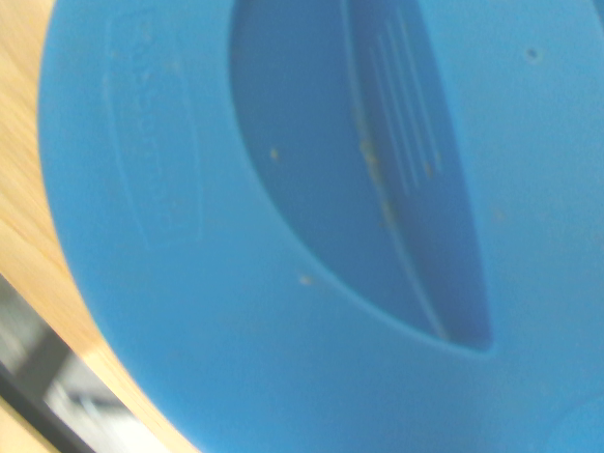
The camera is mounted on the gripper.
the point at 19,275 camera distance: 46.9cm.
distance camera to the point at 1,231: 46.4cm.
camera depth of the point at 40,8: 42.3cm.
